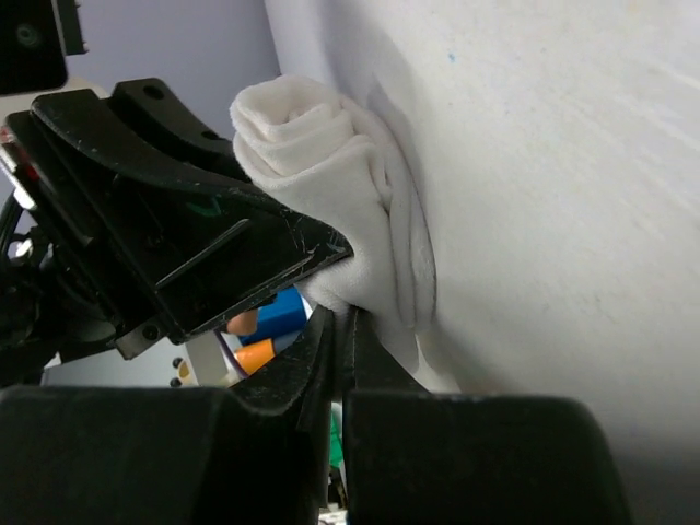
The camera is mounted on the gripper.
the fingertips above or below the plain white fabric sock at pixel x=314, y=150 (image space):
below
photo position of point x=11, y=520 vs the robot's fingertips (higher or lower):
lower
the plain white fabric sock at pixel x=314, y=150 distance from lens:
4.4 inches
